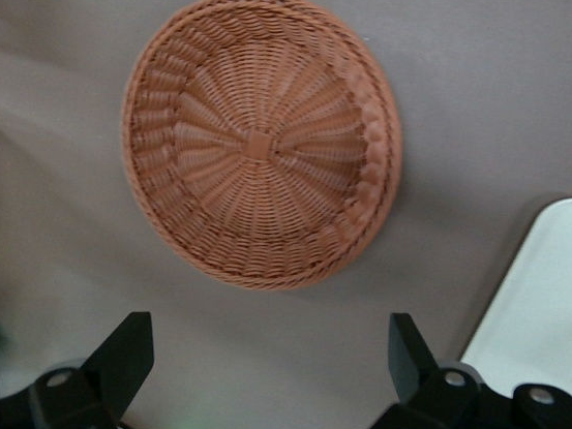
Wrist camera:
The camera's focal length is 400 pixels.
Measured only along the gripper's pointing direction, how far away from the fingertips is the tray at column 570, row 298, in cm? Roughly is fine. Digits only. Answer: 21
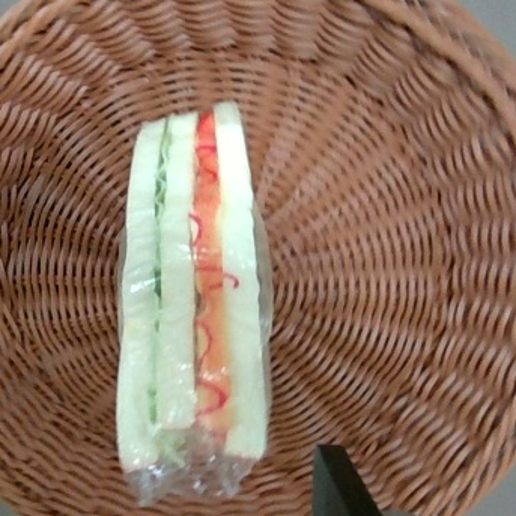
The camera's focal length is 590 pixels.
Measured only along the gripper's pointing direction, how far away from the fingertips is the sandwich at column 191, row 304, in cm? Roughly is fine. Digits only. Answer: 5
